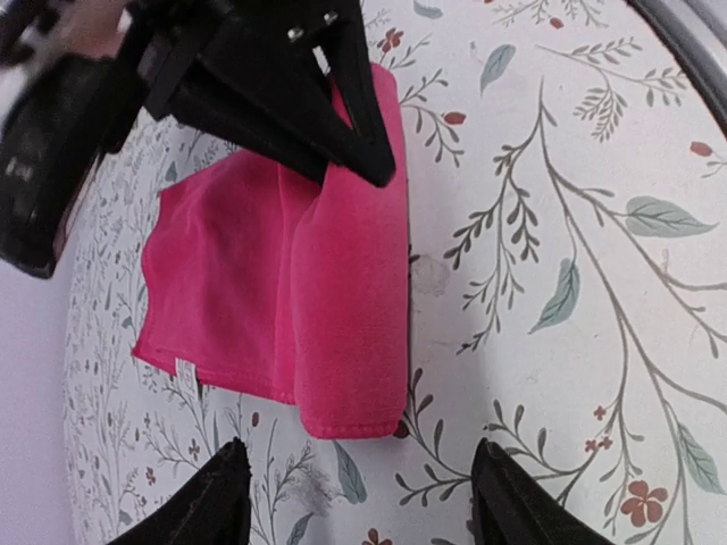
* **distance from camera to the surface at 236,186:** 219 mm.
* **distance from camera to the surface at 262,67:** 99 mm.
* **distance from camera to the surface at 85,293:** 427 mm.
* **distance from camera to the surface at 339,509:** 147 mm.
